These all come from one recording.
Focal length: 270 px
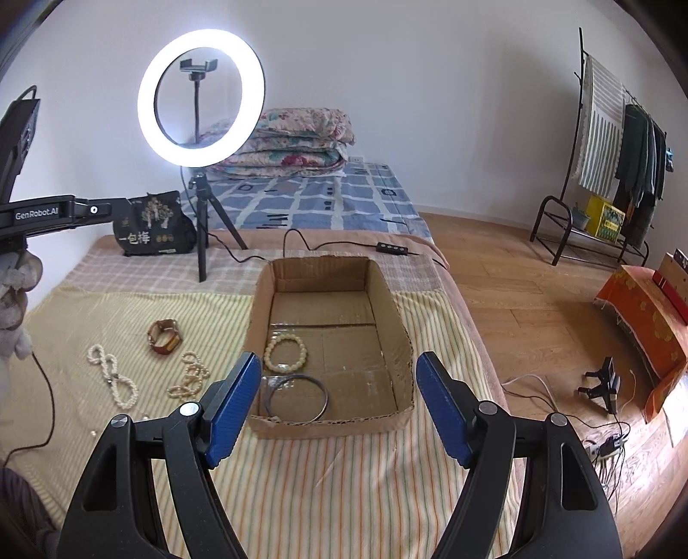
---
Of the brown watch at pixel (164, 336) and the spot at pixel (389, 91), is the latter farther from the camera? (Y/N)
Y
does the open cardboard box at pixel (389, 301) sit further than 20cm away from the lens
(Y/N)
Y
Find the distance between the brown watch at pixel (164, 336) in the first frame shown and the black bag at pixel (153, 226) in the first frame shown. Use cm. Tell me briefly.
Estimated: 31.2cm.
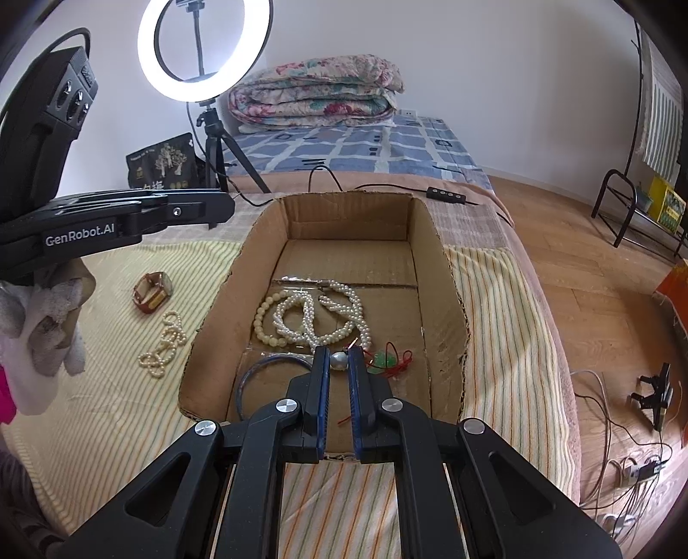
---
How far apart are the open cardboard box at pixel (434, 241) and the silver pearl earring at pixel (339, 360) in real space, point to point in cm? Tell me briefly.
Somewhere around 13.1cm.
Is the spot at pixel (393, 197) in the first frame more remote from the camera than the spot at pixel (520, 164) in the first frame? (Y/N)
N
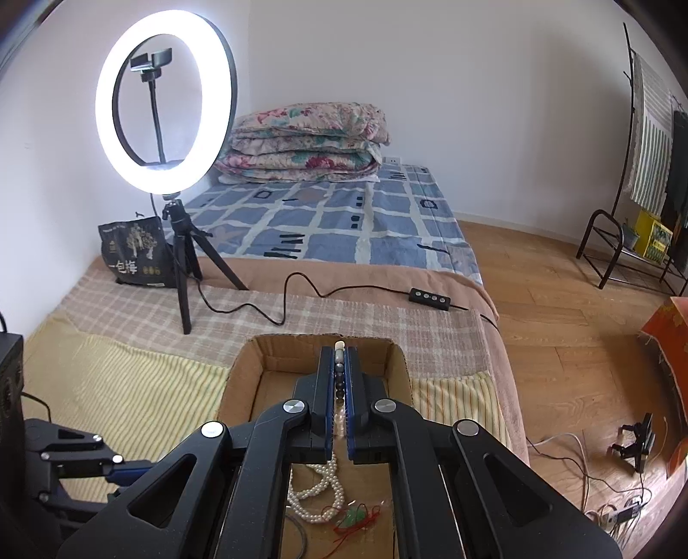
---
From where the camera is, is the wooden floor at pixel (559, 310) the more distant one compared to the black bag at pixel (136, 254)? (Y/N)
Y
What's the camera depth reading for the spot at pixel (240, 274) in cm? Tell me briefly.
About 47.5cm from the camera.
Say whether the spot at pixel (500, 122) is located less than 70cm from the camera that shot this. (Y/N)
N
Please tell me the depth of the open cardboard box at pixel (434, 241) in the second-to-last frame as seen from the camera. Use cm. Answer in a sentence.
The depth is 22.2cm.
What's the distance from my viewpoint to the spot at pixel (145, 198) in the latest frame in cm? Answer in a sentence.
The depth is 69.0cm.
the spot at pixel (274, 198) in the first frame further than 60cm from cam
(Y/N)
Y
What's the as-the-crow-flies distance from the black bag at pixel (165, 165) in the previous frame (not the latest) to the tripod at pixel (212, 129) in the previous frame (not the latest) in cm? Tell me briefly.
18.4cm or so.
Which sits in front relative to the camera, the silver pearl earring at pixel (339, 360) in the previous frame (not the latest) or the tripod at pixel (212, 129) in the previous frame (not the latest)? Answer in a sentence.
The silver pearl earring is nearer the lens.
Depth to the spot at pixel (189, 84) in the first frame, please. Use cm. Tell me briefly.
Looks like 83.2cm.
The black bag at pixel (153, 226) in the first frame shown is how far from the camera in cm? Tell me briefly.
Roughly 49.3cm from the viewpoint.
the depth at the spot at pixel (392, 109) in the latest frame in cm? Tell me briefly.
Close to 114.9cm.
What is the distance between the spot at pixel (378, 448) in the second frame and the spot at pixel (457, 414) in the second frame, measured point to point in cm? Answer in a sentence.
I'd say 7.5cm.
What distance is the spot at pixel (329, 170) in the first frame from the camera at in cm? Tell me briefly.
110.6cm from the camera.
